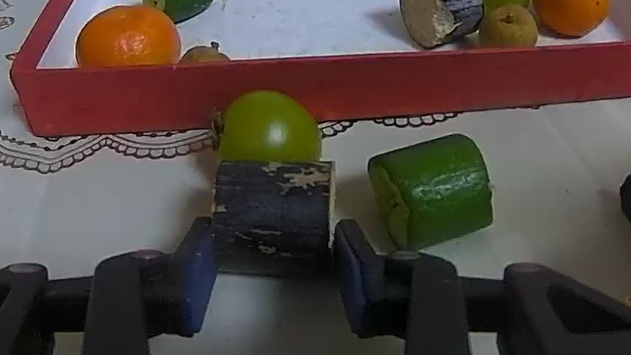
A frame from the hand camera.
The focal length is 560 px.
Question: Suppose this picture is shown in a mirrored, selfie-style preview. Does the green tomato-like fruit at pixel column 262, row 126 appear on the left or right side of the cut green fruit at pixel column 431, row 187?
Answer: right

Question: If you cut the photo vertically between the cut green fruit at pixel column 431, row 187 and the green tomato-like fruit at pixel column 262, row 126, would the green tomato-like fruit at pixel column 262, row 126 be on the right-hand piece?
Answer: no

